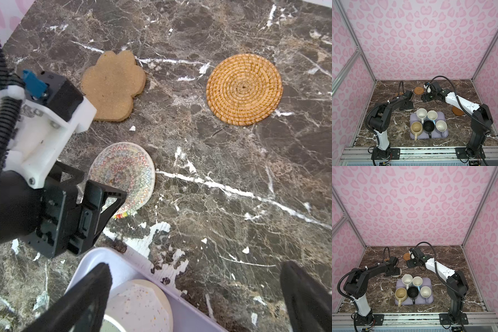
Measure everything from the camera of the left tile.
- left or right from the jaws to the tan flower coaster at pixel (114, 86): left
- fingers to the tan flower coaster at pixel (114, 86) forward along the tool axis: 27.0 centimeters
- the tan flower coaster at pixel (114, 86) vertical offset from gripper line, end-effector frame: up by 5.9 centimeters
